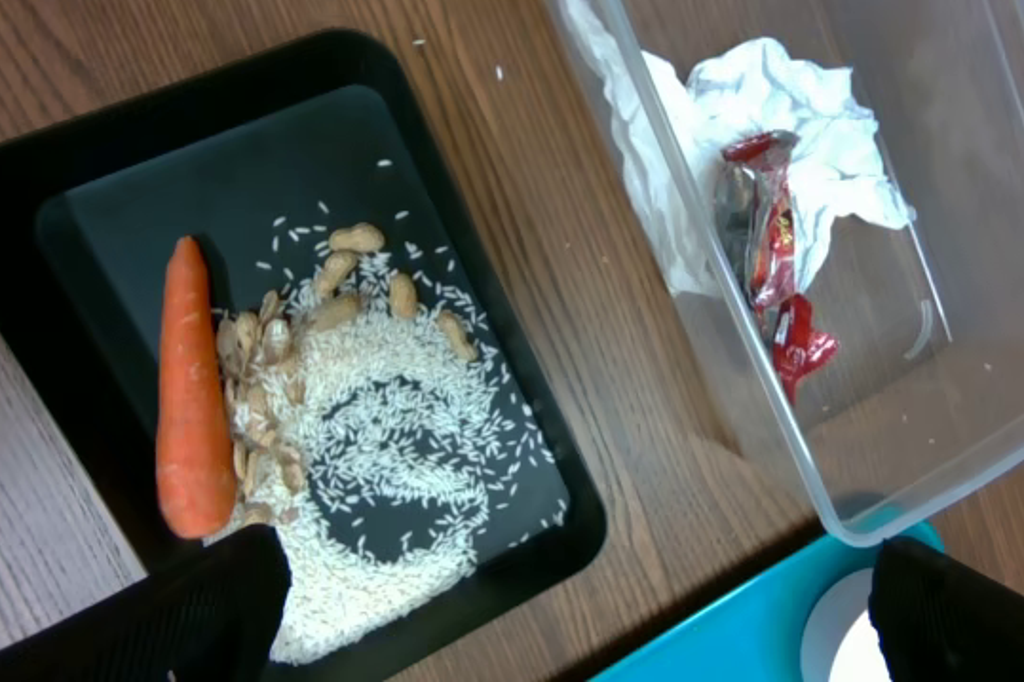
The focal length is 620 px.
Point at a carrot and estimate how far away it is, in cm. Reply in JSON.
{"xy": [196, 483], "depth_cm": 26.9}
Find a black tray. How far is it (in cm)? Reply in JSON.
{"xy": [75, 327], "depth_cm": 27.6}
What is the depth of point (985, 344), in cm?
37.5
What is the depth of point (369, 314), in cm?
30.5
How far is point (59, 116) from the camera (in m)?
0.275
